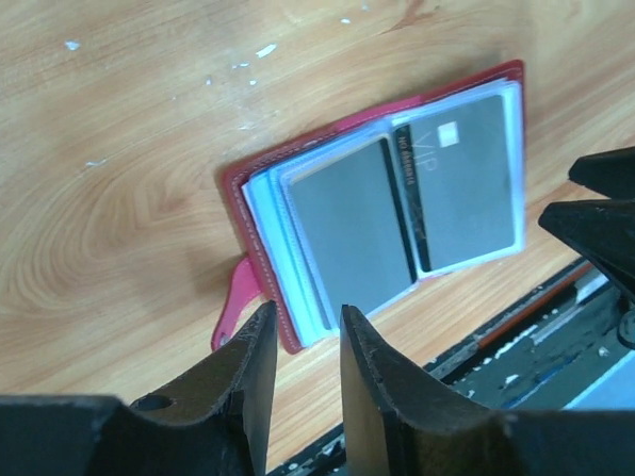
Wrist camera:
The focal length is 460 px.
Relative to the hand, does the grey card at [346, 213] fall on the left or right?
Right, that's it.
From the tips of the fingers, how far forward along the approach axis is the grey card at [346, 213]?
Roughly 7.3 centimeters.
